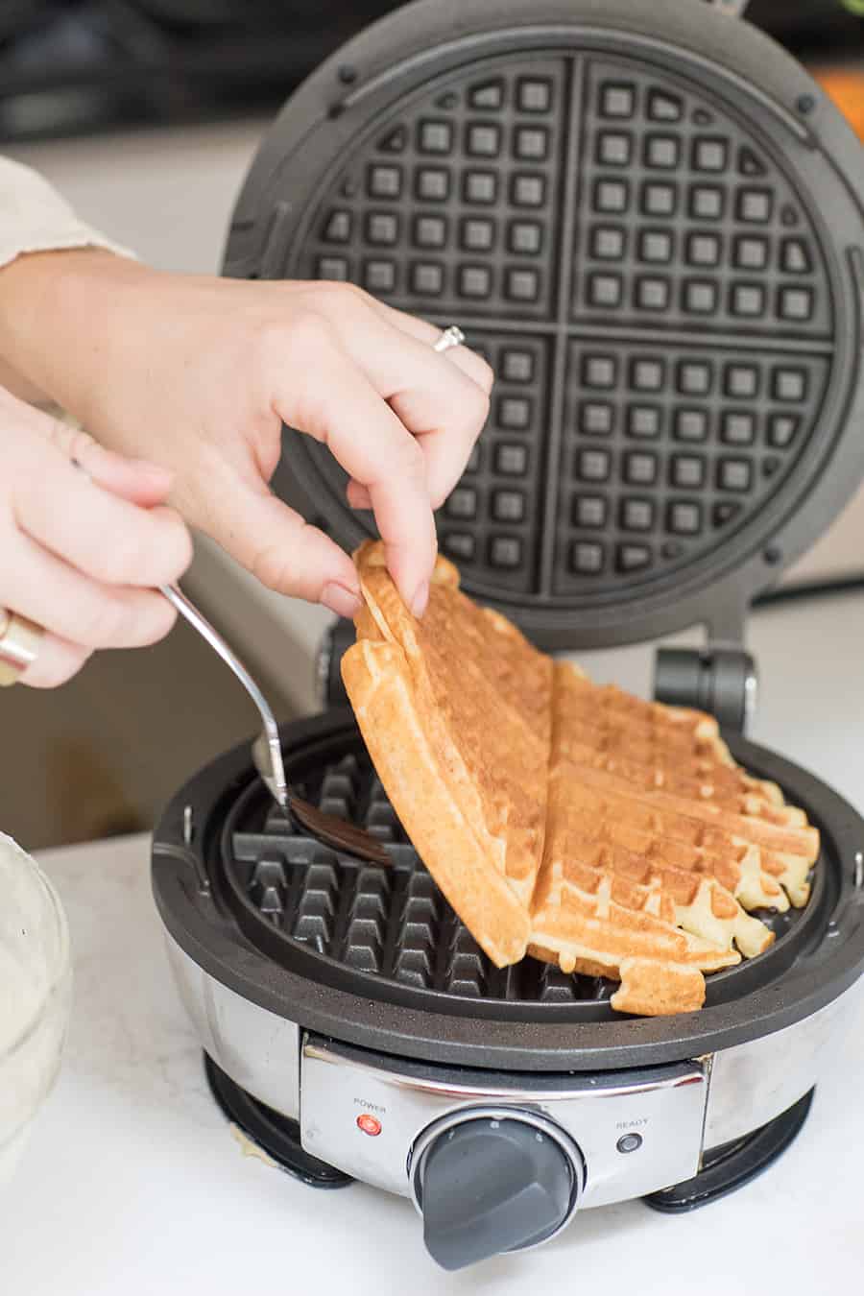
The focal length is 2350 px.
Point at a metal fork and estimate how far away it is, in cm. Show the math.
Position in the image: (274, 751)
Edge pixels: (167, 585), (372, 862)
Size in pixels = sqrt((372 - 167)^2 + (862 - 585)^2) = 345 px
Real size ≈ 10.7 cm
Depth = focal length * real size / size in pixels = 2350 * 10.7 / 345 = 72.9 cm
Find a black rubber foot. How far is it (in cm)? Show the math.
Position in the image: (734, 1163)
Edge pixels: (655, 1210), (812, 1099)
Size in pixels = sqrt((812 - 655)^2 + (1210 - 1099)^2) = 192 px
Real size ≈ 5.7 cm
Depth = focal length * real size / size in pixels = 2350 * 5.7 / 192 = 69.8 cm
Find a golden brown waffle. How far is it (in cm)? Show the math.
Position in the image: (567, 800)
Edge pixels: (358, 636), (758, 951)
Size in pixels = sqrt((758 - 358)^2 + (951 - 636)^2) = 509 px
Real size ≈ 15.2 cm
Depth = focal length * real size / size in pixels = 2350 * 15.2 / 509 = 70.2 cm
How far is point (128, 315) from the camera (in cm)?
70.9
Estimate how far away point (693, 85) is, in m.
0.830
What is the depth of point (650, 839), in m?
0.722
